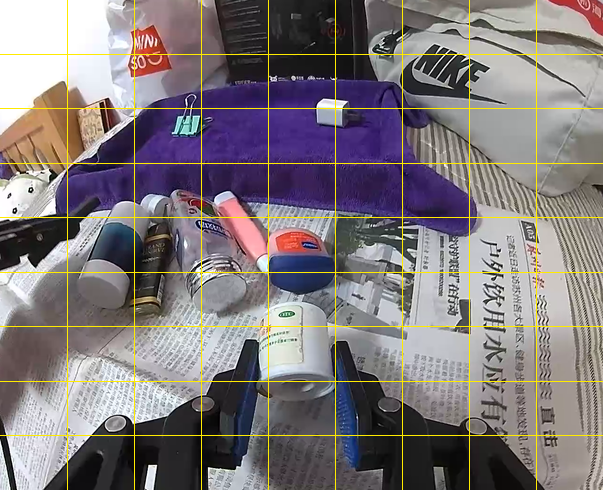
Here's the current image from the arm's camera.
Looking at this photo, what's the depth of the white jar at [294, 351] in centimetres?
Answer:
9.6
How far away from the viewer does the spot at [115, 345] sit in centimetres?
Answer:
14.0
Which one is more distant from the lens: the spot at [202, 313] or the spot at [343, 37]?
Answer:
spot at [343, 37]
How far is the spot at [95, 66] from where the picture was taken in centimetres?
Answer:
56.2
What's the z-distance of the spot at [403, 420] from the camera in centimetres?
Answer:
6.5
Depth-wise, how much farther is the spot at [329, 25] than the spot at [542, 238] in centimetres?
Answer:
16.3
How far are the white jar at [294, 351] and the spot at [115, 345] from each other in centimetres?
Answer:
11.9
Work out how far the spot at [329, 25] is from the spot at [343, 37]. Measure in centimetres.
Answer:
2.8
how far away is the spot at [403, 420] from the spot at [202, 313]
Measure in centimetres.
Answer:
12.4
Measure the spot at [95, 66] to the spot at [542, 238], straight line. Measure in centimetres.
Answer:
99.9
